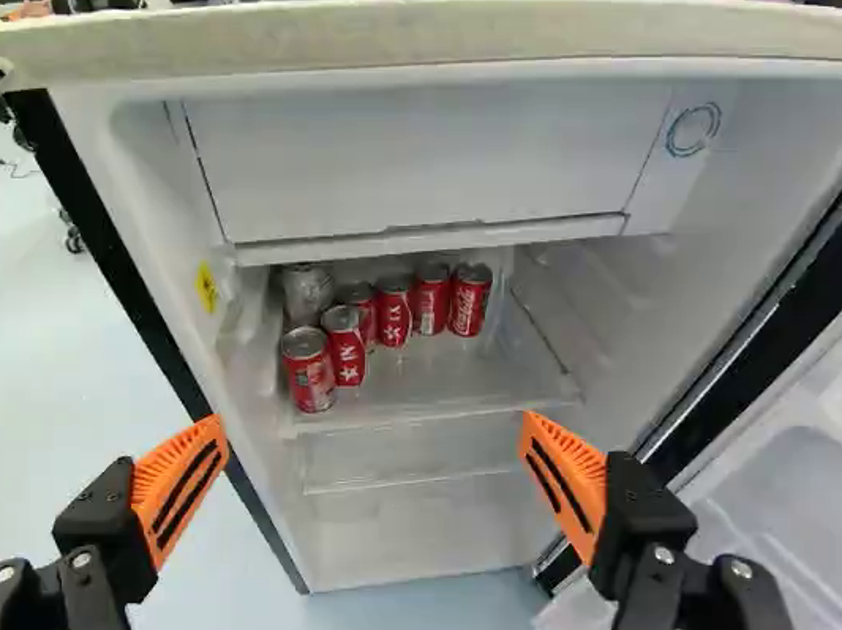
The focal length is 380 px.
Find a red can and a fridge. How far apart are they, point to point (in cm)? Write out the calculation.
Red can: at (304, 345), depth ≈ 43.7 cm
Fridge: at (645, 158), depth ≈ 28.6 cm
Offset across the image ≈ 32.5 cm
Depth offset = 43.7 − 28.6 = 15.1 cm
Straight-line distance = √(offset across the image² + depth offset²) = √(32.5² + 15.1²) = 35.8 cm
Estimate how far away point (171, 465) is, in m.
0.138
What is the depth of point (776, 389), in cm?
24.7
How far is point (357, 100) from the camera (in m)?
0.234
